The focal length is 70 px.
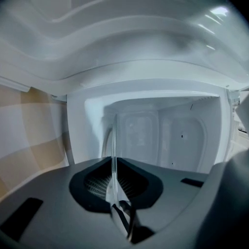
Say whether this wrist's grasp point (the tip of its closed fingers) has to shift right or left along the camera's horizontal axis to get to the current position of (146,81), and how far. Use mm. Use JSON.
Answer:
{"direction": "right", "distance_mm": 26}

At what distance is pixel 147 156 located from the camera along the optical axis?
1.129 feet

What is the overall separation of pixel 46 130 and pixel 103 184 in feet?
0.323

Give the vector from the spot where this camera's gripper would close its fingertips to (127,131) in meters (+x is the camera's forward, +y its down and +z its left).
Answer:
(0.235, -0.016, -0.022)

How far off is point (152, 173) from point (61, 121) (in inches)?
4.77

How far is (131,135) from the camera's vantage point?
346 mm

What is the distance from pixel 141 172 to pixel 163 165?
0.298 m

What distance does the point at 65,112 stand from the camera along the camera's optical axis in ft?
0.264

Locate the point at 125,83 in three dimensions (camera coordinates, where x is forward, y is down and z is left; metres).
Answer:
(0.060, -0.036, -0.001)

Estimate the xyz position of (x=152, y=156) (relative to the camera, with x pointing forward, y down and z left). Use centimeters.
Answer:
(34.0, 15.6, -14.2)

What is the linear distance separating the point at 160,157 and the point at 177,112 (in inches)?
8.97

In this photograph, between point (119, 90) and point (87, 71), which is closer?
point (87, 71)

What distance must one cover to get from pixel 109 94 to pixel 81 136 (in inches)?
2.19

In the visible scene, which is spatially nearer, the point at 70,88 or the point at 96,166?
the point at 70,88

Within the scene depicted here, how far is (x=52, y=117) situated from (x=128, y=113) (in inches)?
11.30

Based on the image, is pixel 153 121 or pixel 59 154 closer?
pixel 59 154

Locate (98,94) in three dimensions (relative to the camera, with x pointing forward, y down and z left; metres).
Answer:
(0.067, -0.030, 0.026)

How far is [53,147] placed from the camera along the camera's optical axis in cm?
6.1

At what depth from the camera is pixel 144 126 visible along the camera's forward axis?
0.335 metres

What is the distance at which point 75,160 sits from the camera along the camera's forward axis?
0.259 feet

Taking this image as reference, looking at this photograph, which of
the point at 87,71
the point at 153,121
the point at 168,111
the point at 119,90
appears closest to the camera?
the point at 87,71

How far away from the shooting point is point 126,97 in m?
0.088

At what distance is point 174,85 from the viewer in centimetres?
5.8

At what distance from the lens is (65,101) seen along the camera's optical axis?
2.88 inches

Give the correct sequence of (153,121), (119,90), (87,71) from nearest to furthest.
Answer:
(87,71) → (119,90) → (153,121)

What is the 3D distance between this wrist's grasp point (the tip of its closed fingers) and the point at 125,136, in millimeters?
239

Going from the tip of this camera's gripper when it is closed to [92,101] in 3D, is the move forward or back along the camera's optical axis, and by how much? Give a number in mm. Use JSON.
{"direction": "back", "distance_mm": 36}
